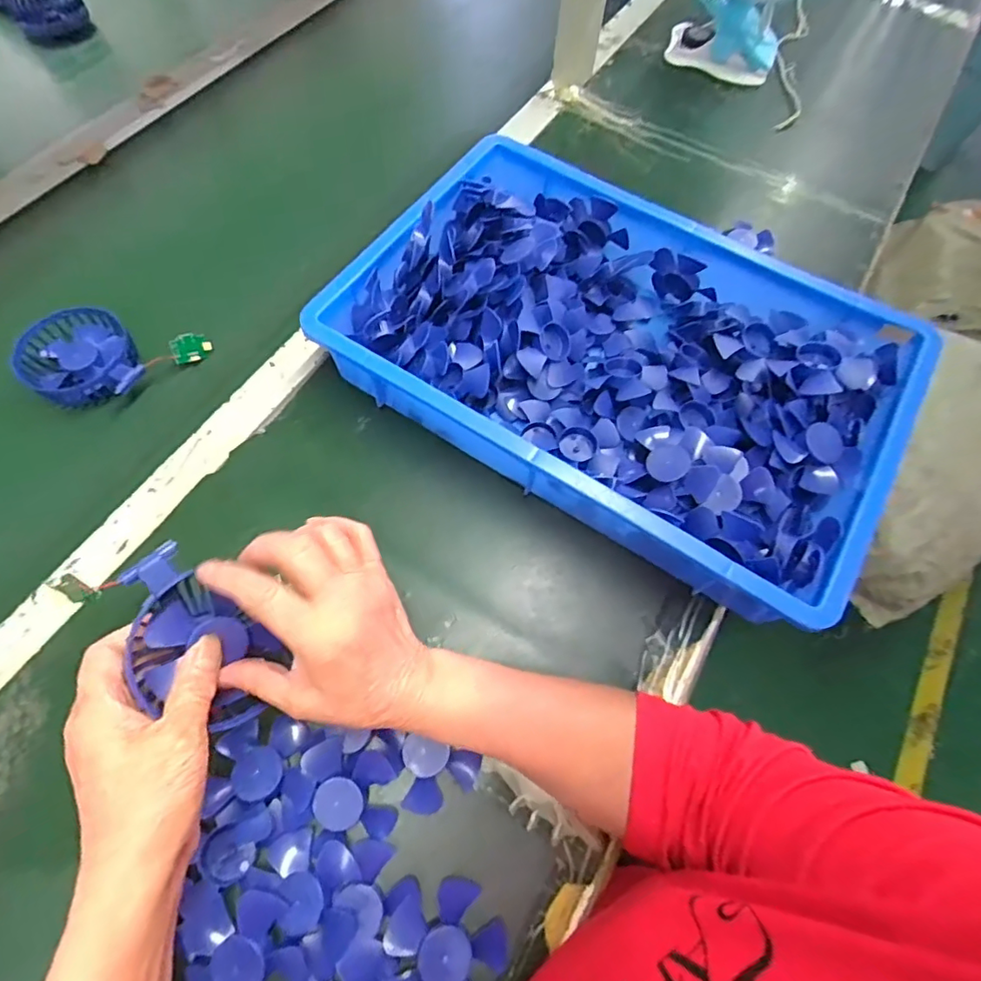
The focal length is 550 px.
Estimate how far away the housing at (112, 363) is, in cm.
49.1
